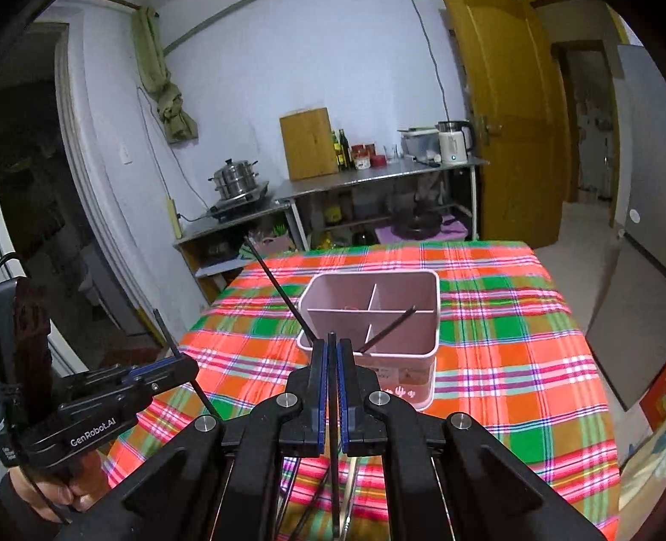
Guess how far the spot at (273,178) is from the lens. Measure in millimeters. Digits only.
1680

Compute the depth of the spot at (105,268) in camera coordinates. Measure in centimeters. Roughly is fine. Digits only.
131

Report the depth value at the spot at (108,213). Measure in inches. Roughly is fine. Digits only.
36

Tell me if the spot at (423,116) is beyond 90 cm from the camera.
Yes

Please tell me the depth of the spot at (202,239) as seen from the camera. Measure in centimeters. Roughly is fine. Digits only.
152

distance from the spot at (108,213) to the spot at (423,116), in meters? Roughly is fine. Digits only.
1.94

